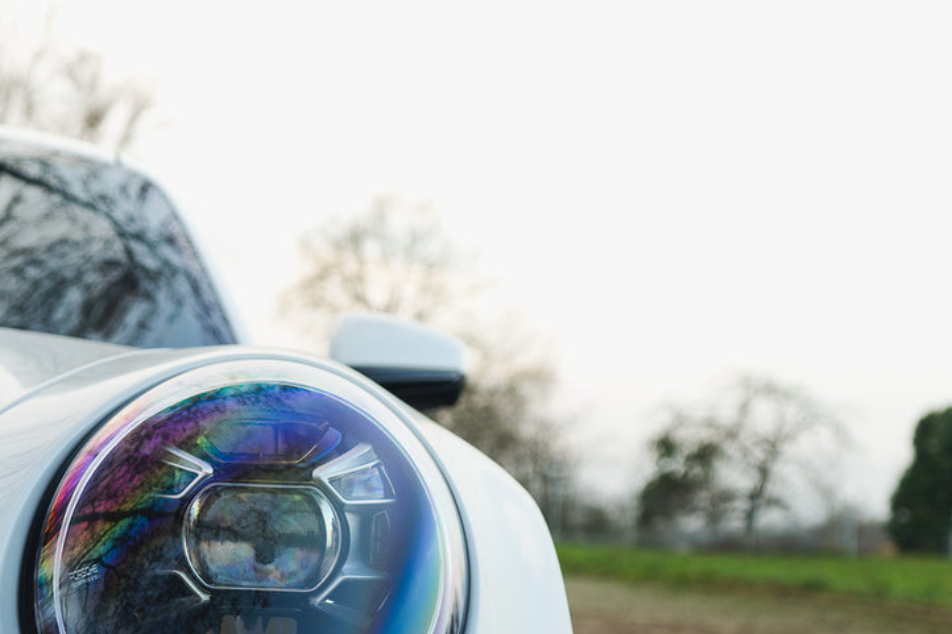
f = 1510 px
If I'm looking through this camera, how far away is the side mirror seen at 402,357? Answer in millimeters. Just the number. 1926
